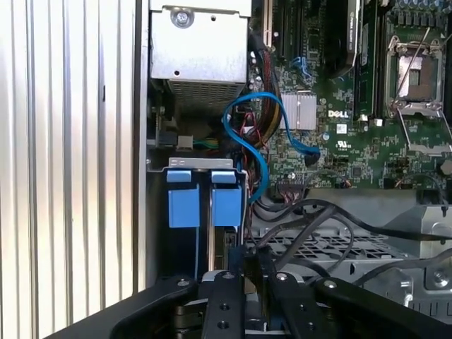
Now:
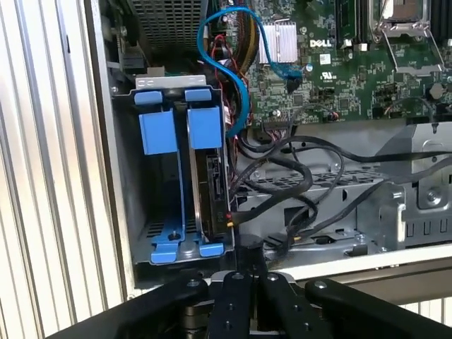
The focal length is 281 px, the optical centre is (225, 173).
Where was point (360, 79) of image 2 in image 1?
[374, 150]
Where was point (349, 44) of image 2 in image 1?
[366, 119]
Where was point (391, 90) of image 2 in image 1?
[403, 164]
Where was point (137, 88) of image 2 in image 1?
[169, 166]
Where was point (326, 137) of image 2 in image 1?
[337, 201]
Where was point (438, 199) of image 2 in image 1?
[446, 281]
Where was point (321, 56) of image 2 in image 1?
[338, 125]
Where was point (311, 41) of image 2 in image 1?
[330, 111]
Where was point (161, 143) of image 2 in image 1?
[185, 217]
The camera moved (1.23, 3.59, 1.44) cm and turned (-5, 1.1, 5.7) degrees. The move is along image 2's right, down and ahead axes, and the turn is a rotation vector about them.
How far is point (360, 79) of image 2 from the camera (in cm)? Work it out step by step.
In image 1: (374, 150)
Lens distortion: small
Corrected for the turn = (374, 150) rotated by (5, -1.1, -5.7) degrees = (365, 111)
Disparity in y = 111 − 79 = 32 px
Pixels from centre = 111 − 173 = -62 px
Depth = (focal length × move down − pixels from centre × move ahead) ÷ disparity = (281 × 3.59 − (-62) × 1.44) ÷ 32 = (1008.79 − (-89.28)) ÷ 32 = 1098.07 ÷ 32 = 34.3 cm
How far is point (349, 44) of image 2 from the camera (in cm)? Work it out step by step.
In image 1: (366, 119)
Lens distortion: small
Corrected for the turn = (366, 119) rotated by (5, -1.1, -5.7) degrees = (355, 80)
Disparity in y = 80 − 44 = 36 px
Pixels from centre = 80 − 173 = -93 px
Depth = (focal length × move down − pixels from centre × move ahead) ÷ disparity = (281 × 3.59 − (-93) × 1.44) ÷ 36 = (1008.79 − (-133.92)) ÷ 36 = 1142.71 ÷ 36 = 31.7 cm
